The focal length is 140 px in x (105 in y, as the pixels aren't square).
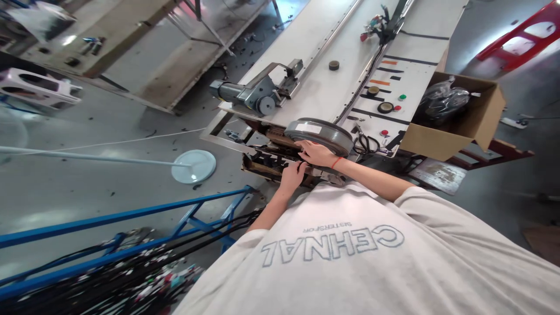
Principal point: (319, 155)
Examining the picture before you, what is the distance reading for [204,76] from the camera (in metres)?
1.72

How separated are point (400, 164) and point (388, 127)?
0.96m

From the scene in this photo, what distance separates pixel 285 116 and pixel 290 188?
39.9 cm

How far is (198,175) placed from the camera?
153.5 centimetres

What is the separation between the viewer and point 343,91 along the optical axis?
60.7 centimetres

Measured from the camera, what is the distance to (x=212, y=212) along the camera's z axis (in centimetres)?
141.2

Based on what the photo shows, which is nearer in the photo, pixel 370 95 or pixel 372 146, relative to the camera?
pixel 372 146

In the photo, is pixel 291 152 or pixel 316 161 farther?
pixel 291 152

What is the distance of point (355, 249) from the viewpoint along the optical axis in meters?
0.16

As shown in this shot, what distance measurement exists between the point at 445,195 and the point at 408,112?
103.8cm

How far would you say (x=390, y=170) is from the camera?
136.6 centimetres

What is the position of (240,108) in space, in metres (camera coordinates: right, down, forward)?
(-0.364, -0.287, 0.637)

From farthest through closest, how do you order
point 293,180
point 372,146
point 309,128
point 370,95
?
point 370,95 → point 372,146 → point 293,180 → point 309,128

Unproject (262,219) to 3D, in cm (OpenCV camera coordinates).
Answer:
(-15.0, 21.8, 36.0)

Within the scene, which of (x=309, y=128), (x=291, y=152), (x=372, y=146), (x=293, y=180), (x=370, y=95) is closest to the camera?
(x=309, y=128)

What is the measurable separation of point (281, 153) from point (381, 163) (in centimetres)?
91.9

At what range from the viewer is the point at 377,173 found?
0.34 metres

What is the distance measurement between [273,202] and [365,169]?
274mm

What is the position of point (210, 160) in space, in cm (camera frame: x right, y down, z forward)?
(-121.9, 6.1, 153.7)

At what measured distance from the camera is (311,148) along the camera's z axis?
40.5 cm

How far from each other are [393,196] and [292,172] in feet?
0.93

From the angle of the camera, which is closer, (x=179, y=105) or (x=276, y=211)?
(x=276, y=211)

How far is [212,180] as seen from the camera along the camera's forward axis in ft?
5.03
